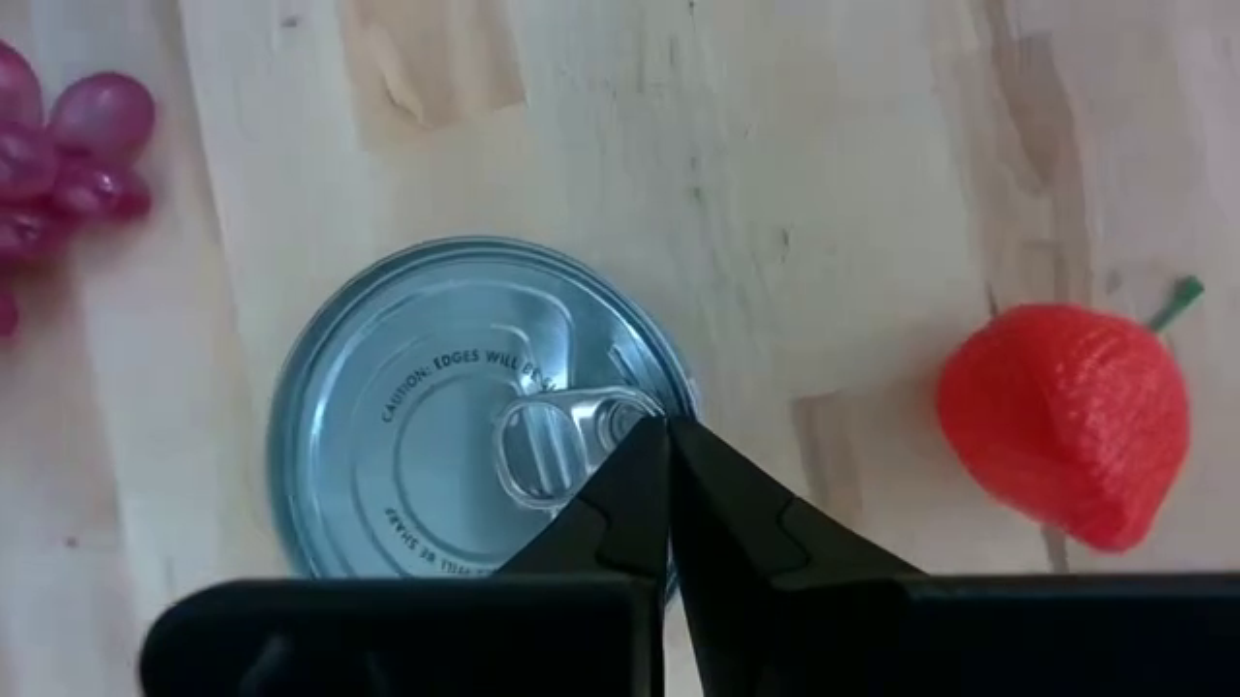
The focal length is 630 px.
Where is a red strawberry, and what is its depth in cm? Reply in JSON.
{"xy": [1064, 426], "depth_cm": 9.5}
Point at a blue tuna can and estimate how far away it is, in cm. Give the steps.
Pixel: (483, 409)
Endpoints: (283, 538), (601, 281)
Size in pixels = sqrt((601 - 283)^2 + (538 - 281)^2) = 409 px
True size: about 8.0 cm
Depth = focal length * true size / size in pixels = 630 * 8.0 / 409 = 12.3 cm
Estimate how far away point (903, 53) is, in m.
0.132
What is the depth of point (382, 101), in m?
0.154
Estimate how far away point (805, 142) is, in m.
0.136
